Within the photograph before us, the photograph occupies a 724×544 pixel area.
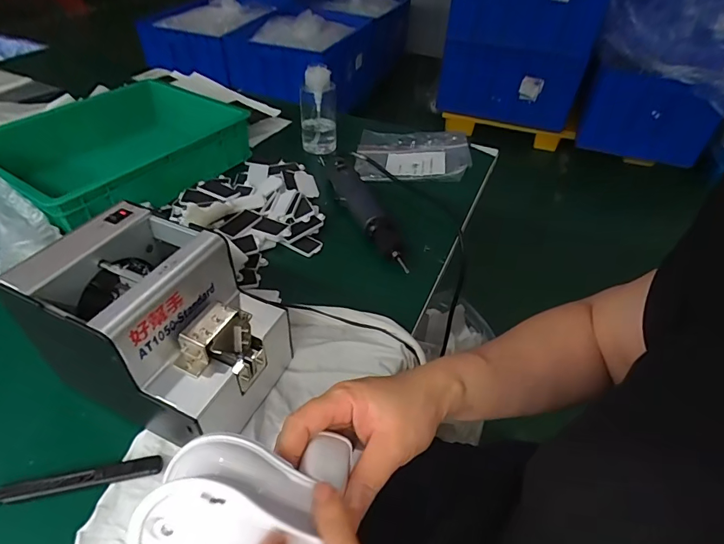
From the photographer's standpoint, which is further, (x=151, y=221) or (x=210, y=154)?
(x=210, y=154)

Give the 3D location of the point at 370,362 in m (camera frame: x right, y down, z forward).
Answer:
(0.009, 0.095, 0.449)

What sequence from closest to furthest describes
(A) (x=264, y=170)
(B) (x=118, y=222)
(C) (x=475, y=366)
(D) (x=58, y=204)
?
(C) (x=475, y=366)
(B) (x=118, y=222)
(D) (x=58, y=204)
(A) (x=264, y=170)

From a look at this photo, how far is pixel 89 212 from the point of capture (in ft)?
1.79

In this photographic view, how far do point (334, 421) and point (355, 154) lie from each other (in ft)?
1.73

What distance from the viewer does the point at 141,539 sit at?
20.4cm

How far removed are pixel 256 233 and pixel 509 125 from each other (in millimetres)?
2152

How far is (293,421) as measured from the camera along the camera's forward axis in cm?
27.4

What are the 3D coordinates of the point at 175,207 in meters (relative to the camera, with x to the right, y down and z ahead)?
(-0.269, -0.093, 0.621)

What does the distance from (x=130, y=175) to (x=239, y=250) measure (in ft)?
0.60

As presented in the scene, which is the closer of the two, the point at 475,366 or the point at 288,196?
the point at 475,366

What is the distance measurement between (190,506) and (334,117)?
689 mm

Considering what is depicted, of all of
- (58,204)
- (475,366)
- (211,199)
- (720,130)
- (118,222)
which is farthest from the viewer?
(720,130)

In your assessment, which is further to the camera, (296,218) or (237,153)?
(237,153)

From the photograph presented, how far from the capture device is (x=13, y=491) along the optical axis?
0.34 m

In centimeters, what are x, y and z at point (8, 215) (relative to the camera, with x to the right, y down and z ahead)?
(-39.3, -6.2, 47.9)

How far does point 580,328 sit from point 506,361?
3.21 inches

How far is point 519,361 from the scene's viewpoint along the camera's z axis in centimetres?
35.2

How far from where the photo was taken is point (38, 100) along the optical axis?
88.1 cm

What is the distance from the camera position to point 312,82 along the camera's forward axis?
2.319 feet

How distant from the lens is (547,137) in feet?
6.98

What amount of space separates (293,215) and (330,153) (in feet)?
0.74

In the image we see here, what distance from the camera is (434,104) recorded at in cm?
254.3
